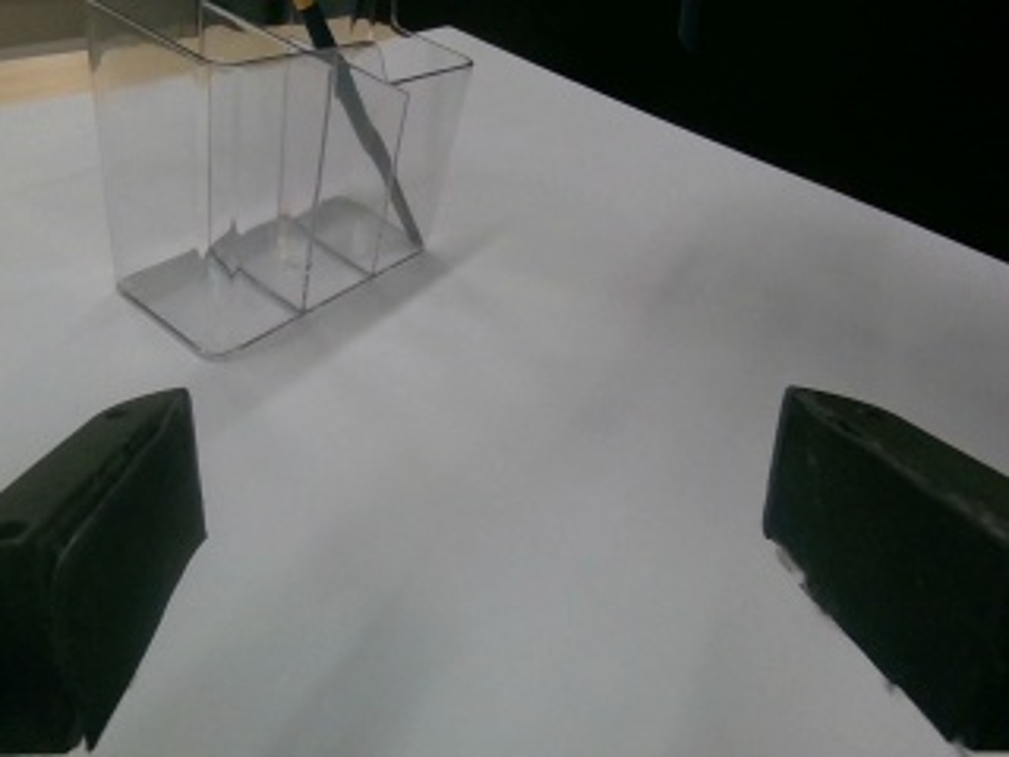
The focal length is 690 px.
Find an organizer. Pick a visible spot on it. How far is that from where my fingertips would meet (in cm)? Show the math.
Where the fingertips would meet: pixel (475, 423), depth ≈ 11.4 cm
Organizer: pixel (279, 137), depth ≈ 19.9 cm
Forward = object depth − fingertip depth = 19.9 − 11.4 = 8.5 cm
Right of the fingertips ≈ -5.0 cm
Down from the fingertips ≈ -7.8 cm
Total distance = √(forward² + right² + down²) = √(8.5² + (-5.0)² + (-7.8)²) = 12.6 cm
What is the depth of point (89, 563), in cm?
6.4
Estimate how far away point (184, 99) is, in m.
0.181
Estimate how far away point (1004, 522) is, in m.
0.062
